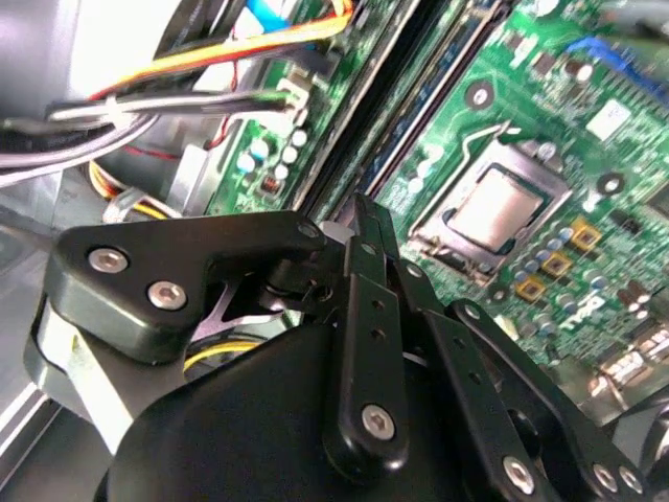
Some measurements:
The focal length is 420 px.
[INFO] real distance the point at [649, 432] to the point at [613, 111]: 142 millimeters
[INFO] depth reading for the point at [48, 109]: 132 millimeters
[INFO] depth separation the point at [247, 397] to the point at [360, 280]: 34 millimeters
